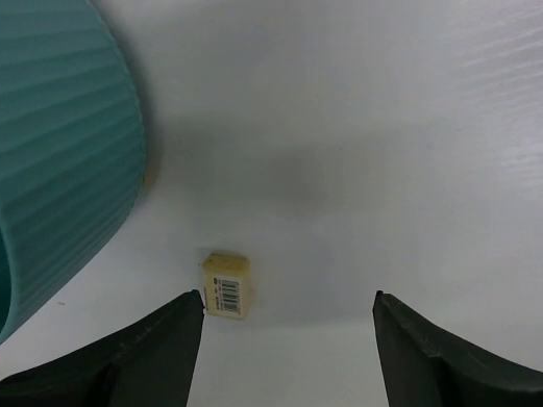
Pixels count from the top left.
### quick one: in the image, would the tiny beige eraser seen at (225, 271) go down or up to get to the teal organiser seen at (56, 129)?
up

### compared to the tiny beige eraser seen at (225, 271), is the teal organiser seen at (56, 129) farther from or closer to the camera?
closer

### is a 0.05 meters opening between the fingers too small for the tiny beige eraser seen at (225, 271)?
Nope.

### Does the teal organiser seen at (56, 129) need moving right or left to be centred horizontally in the frame?
right

